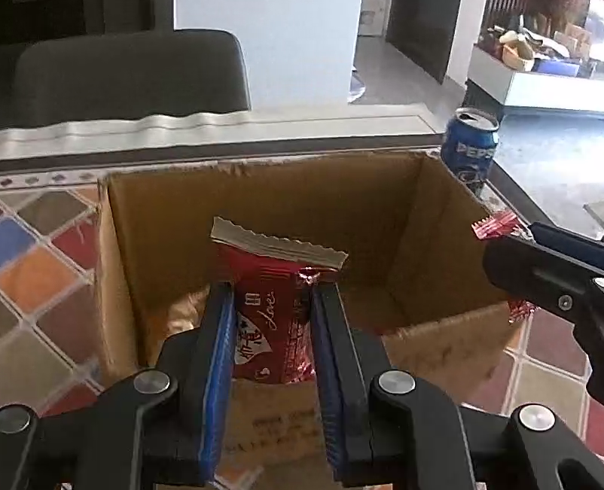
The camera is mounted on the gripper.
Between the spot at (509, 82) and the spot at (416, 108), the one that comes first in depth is the spot at (416, 108).
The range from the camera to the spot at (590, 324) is 10.8 cm.
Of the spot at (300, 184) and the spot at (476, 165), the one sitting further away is the spot at (476, 165).
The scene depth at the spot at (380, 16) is 333.4 cm.
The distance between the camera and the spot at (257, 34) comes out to 132.8 cm.
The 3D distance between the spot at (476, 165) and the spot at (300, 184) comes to 27.1 cm.
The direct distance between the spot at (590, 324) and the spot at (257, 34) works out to 141.1 cm.
